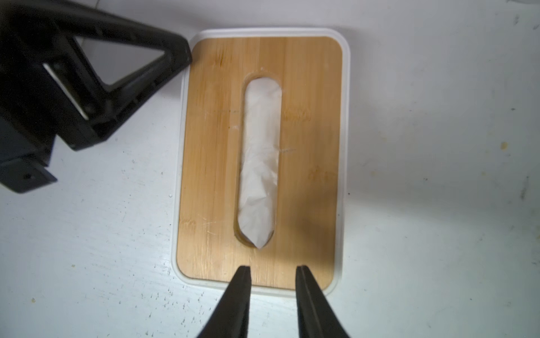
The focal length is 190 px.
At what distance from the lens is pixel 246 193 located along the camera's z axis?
0.139m

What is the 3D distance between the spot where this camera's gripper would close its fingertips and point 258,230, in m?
0.043

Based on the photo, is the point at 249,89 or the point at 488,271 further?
the point at 488,271

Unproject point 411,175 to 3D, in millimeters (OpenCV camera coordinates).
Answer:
(137, 7, 184)

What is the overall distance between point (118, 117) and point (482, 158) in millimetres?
302

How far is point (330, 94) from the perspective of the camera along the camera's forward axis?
0.138 metres

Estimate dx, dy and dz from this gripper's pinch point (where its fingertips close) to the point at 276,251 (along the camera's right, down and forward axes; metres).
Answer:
(0.004, 0.005, 0.039)

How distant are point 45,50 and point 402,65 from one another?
0.861ft

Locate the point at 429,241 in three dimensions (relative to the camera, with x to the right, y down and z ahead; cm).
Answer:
(15.1, 6.5, 17.9)

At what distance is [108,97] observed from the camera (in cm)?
11.2

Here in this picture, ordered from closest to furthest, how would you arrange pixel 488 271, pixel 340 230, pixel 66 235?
pixel 340 230
pixel 488 271
pixel 66 235

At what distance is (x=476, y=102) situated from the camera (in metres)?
0.182

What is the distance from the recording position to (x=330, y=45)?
13.9 centimetres

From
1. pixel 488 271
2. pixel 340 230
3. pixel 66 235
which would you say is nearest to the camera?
pixel 340 230

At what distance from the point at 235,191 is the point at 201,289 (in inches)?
4.92

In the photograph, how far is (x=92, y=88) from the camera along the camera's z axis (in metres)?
0.105

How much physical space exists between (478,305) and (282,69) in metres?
0.262

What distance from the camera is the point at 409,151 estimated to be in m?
0.185

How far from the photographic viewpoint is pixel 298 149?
0.452 ft

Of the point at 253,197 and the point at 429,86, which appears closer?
the point at 253,197

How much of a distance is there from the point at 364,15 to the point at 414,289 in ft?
0.846

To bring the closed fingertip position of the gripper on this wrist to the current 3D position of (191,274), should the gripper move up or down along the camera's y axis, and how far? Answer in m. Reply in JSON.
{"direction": "down", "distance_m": 0.023}

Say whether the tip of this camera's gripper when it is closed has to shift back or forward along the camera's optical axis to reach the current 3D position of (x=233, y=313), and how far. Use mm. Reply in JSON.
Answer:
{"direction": "back", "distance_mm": 30}

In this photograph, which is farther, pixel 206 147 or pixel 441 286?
pixel 441 286

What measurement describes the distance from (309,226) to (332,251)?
0.022 metres

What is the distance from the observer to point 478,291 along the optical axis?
0.568ft

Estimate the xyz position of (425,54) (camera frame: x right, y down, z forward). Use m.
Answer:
(0.155, -0.106, 0.189)
